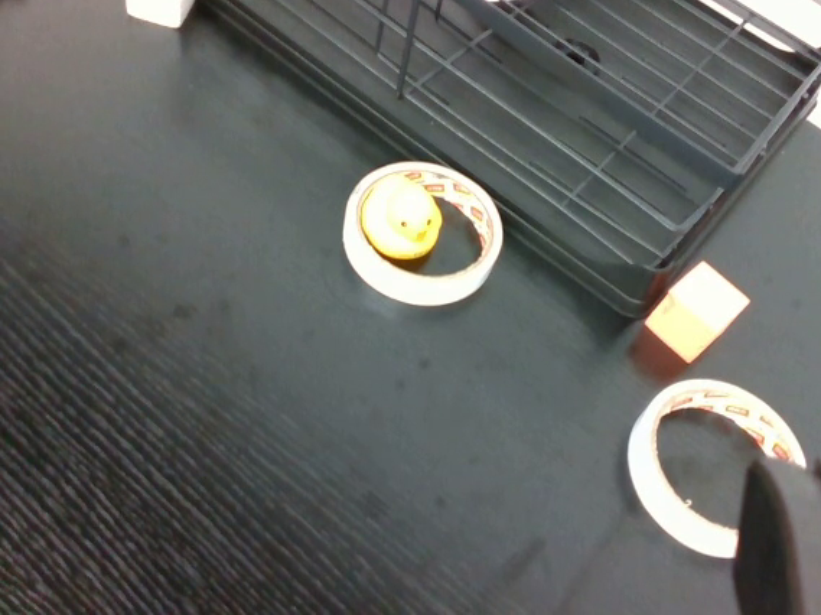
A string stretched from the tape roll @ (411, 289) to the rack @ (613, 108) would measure 0.146 m.
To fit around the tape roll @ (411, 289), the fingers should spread 0.091 m.
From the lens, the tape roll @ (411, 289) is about 0.489 m away.
